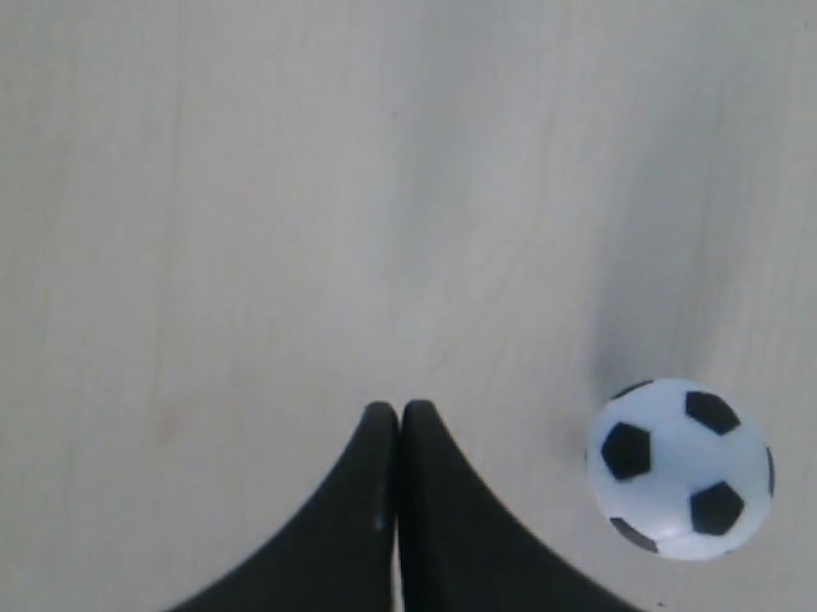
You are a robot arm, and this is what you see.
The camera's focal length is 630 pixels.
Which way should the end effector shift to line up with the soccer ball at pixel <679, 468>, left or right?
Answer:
right
